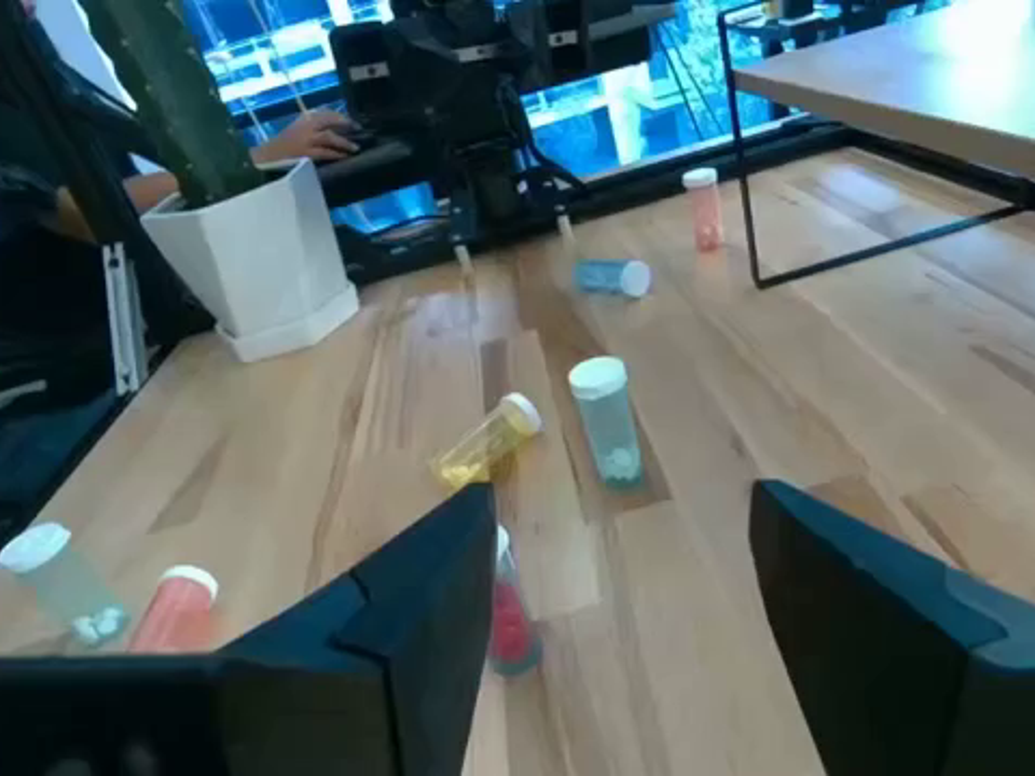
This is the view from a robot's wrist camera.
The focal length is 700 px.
After turning the printed photo 360 degrees, which side of the pink bottle near column 699, row 179 is the white planter on, right or left?
left
Working rightmost-first in the camera view, which should be grasped before the other, the white planter or the white cap near column 600, row 376?
the white cap
If this were one lens of a stereo pair, which would show the smaller disparity between left and right images: the white cap near column 600, row 376 or the pink bottle near column 699, row 179?
the pink bottle
To blur out the pink bottle near column 699, row 179 for privacy, which half of the image should I blur, right or left?
right
Suppose someone insists the white cap near column 600, row 376 is not farther from the camera than the pink bottle near column 699, row 179. Are they right or wrong?
right
Sweeping a ruler's edge top-to-bottom across the picture, which object does it meet first, the white planter or the white cap near column 600, row 376?
the white planter
